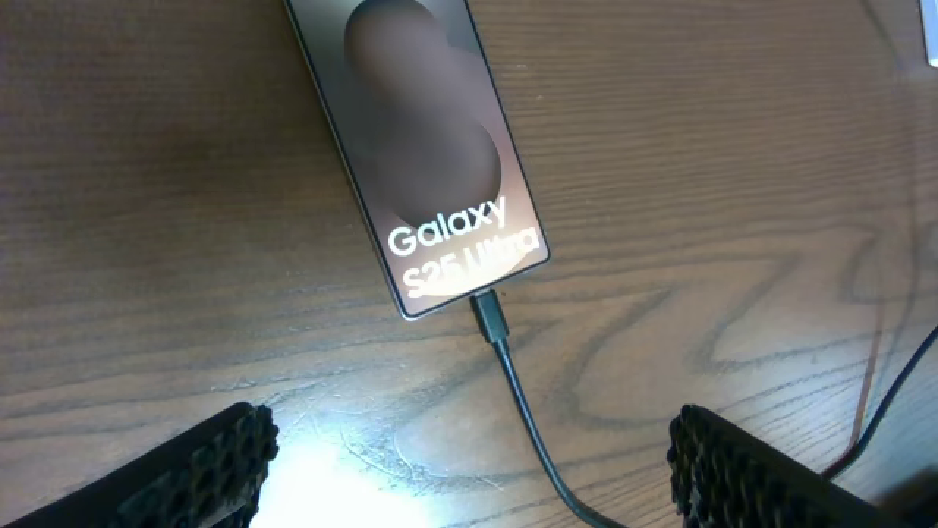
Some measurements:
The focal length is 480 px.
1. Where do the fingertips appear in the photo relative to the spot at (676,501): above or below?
Above
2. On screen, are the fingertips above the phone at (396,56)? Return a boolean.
False
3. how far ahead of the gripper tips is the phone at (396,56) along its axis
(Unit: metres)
Roughly 0.150 m
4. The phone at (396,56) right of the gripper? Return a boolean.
False
